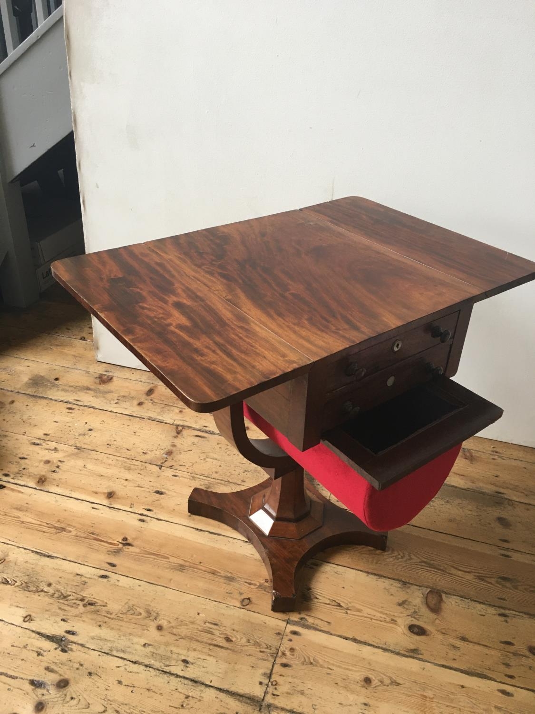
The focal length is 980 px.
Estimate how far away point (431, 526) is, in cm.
245.9
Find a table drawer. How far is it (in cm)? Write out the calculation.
Position in the image: (410, 430)
Edges: (340, 457), (491, 402)
Size in pixels = sqrt((491 - 340)**2 + (457 - 402)**2) = 161 px
Actual size ~ 31.9 cm
Depth = focal length * actual size / size in pixels = 980 * 31.9 / 161 = 194.2 cm
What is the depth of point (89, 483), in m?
2.52
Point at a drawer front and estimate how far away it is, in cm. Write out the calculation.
Position in the image: (390, 352)
Edges: (327, 381), (456, 322)
Size in pixels = sqrt((456 - 327)**2 + (381 - 322)**2) = 142 px
Actual size ~ 27.3 cm
Depth = focal length * actual size / size in pixels = 980 * 27.3 / 142 = 188.4 cm
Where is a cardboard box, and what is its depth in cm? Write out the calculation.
Position in the image: (56, 242)
Edges: (32, 255), (82, 228)
Size in pixels = sqrt((82 - 32)**2 + (255 - 228)**2) = 57 px
Actual size ~ 20.1 cm
Depth = focal length * actual size / size in pixels = 980 * 20.1 / 57 = 345.6 cm
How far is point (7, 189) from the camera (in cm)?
308.6
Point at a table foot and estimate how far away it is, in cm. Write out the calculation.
Position in the image: (280, 547)
Edges: (188, 510), (383, 550)
Size in pixels = sqrt((383 - 188)**2 + (550 - 510)**2) = 199 px
Actual size ~ 48.2 cm
Depth = focal length * actual size / size in pixels = 980 * 48.2 / 199 = 237.4 cm
